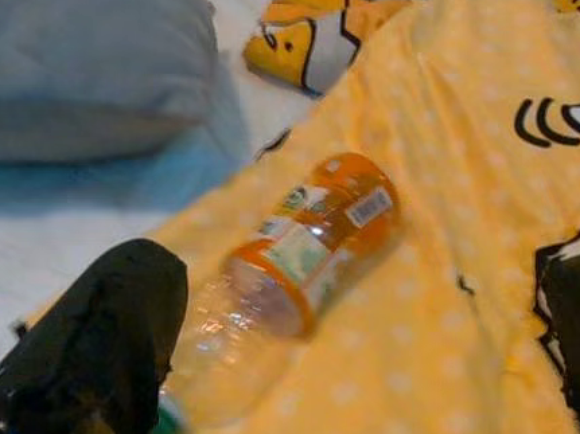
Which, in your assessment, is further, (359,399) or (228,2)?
(228,2)

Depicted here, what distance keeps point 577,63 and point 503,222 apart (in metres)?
0.162

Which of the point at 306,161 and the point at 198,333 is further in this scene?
the point at 306,161

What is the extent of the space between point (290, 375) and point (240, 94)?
1.076 ft

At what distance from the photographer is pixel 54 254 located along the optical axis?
1.188 feet

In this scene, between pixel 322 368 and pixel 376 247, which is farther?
pixel 376 247

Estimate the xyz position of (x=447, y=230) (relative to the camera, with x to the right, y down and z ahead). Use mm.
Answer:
(93, 8, 323)

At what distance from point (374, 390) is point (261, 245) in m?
0.087

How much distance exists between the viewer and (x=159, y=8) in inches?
13.96

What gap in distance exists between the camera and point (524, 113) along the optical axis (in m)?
0.374

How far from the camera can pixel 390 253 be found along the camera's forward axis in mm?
311

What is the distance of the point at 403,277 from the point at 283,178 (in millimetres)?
107

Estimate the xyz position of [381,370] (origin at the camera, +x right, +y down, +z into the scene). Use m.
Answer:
(0.043, 0.073, 0.262)

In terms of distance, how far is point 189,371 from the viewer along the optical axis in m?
0.270

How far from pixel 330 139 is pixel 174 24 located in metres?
0.125

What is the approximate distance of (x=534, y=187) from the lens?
0.334m

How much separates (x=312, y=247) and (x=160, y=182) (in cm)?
17.8

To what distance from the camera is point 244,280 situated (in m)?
0.274

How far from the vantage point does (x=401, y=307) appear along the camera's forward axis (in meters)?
0.286

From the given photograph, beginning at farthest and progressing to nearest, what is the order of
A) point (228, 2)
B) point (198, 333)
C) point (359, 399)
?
point (228, 2) → point (198, 333) → point (359, 399)

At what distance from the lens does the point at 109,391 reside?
6.9 cm

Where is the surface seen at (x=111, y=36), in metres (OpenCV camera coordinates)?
(-0.104, -0.104, 0.330)

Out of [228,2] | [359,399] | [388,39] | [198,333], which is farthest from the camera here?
[228,2]
